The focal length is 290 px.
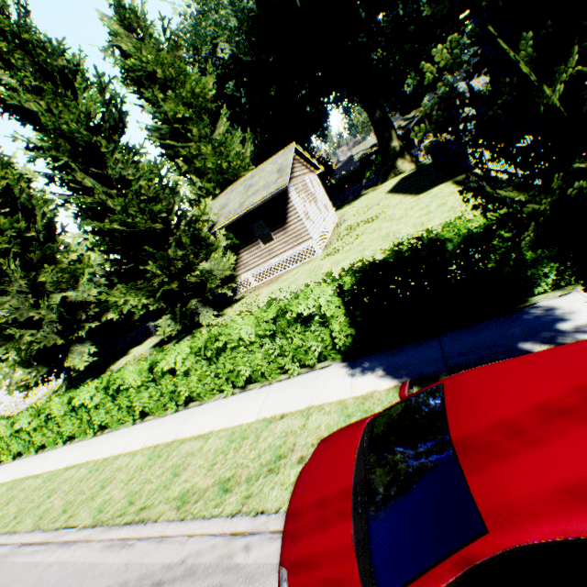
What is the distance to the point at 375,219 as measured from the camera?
18.1m

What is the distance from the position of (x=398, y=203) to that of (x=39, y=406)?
2113cm

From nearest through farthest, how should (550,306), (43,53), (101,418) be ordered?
(550,306)
(101,418)
(43,53)

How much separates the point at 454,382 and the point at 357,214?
22346 mm

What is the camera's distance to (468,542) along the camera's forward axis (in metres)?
1.76

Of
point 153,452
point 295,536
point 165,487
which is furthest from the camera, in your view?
point 153,452

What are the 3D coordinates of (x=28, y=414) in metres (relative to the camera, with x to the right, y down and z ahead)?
(-10.41, 4.75, 11.55)

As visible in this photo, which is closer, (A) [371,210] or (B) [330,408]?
(B) [330,408]

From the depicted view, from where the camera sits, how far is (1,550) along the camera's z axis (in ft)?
24.2

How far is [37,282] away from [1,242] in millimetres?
3201

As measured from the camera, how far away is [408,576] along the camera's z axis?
1937 millimetres

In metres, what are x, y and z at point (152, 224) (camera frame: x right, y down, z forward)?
(-6.97, -3.43, 14.52)

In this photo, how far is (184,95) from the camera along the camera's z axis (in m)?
21.2

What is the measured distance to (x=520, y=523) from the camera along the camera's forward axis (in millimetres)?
1630

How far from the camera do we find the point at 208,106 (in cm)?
2178

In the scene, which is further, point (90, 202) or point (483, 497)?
point (90, 202)

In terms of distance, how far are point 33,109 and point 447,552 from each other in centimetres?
1972

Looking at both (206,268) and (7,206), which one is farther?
(7,206)

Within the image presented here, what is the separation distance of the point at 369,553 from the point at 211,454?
15.3 feet

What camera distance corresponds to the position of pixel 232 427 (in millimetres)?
6555

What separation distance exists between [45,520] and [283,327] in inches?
303

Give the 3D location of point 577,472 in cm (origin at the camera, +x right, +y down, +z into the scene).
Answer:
(159, 101, 165)

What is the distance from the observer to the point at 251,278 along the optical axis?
64.3ft
